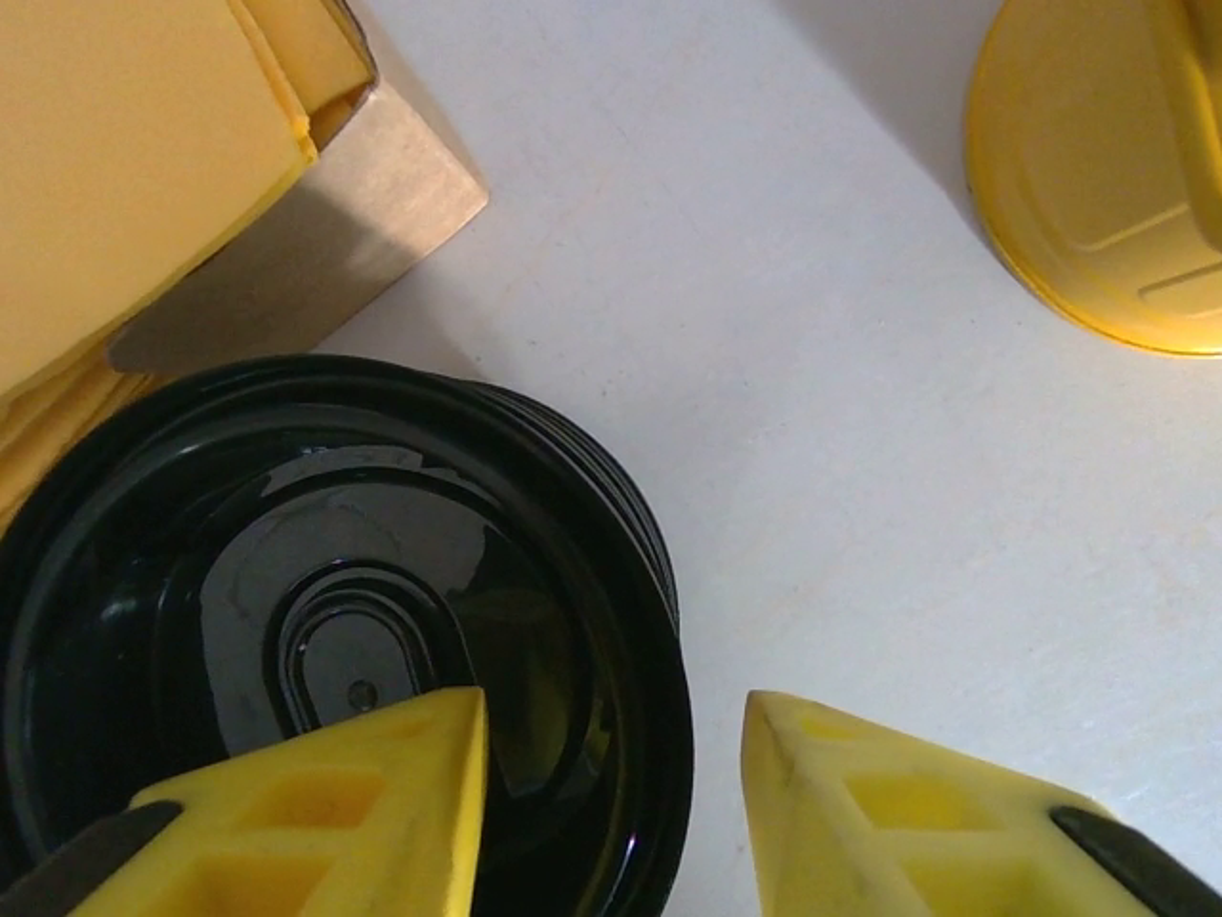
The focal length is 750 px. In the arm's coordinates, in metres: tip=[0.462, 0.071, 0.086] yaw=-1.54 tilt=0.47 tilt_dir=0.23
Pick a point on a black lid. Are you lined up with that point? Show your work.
Black lid: at (298, 543)
Going straight down, the gripper lands at: (618, 726)
Error right in the picture ~ -0.045 m
Error up in the picture ~ 0.021 m
Picture right, in the arm's axes = (cos(yaw), sin(yaw)) = (cos(-1.54), sin(-1.54)) = (0.031, -1.000)
Picture up, in the arm's axes = (-sin(yaw), cos(yaw)) = (1.000, 0.031)
Move = error right * picture right + error up * picture up = -0.045 * (0.031, -1.000) + 0.021 * (1.000, 0.031) = (0.020, 0.046) m
Target = tip + move = (0.462, 0.071) + (0.020, 0.046) = (0.482, 0.117) m
Distance to move = sqrt(0.020**2 + 0.046**2) = 0.050 m
Lined up (within 0.02 m)? 0.050 >= 0.02, so no
